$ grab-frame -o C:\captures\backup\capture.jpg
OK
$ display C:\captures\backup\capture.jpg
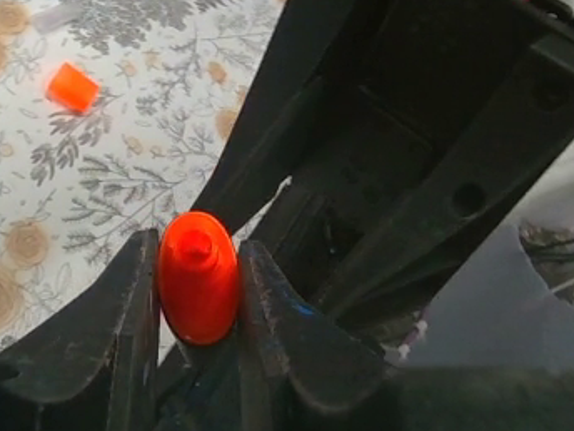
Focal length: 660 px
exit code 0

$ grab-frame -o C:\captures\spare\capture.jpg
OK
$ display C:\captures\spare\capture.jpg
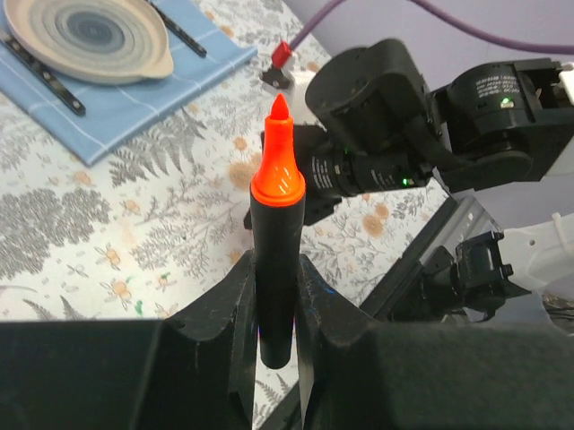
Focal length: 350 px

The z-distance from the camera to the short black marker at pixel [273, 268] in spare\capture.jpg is 4.3 inches.
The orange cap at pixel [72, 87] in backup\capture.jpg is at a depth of 17.3 inches.
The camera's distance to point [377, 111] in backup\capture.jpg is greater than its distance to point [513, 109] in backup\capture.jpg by 1.4 inches.
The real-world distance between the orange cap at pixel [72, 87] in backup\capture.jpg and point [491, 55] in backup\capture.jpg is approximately 13.2 inches.
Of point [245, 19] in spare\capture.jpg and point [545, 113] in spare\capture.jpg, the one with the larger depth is point [245, 19] in spare\capture.jpg.
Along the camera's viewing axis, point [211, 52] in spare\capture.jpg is 21.7 inches out.
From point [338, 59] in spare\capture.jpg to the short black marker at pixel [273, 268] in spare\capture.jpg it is 7.3 inches.
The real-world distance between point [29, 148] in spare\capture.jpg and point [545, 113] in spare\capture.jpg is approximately 17.8 inches.
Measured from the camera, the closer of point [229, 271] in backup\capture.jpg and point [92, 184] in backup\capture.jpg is point [229, 271] in backup\capture.jpg.
